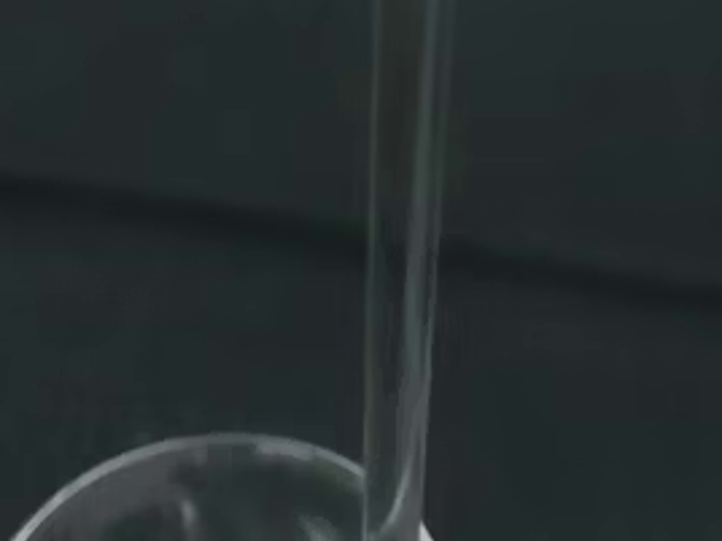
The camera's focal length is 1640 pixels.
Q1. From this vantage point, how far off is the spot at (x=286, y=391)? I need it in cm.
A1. 41.0

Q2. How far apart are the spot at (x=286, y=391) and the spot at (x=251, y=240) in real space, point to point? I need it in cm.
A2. 6.1

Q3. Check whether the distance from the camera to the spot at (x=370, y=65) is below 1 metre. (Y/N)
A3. Y.

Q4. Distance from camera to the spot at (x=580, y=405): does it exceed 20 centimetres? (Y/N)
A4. Y.

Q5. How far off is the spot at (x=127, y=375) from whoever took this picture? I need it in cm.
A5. 41.6

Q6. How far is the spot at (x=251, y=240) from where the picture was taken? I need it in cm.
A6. 45.6

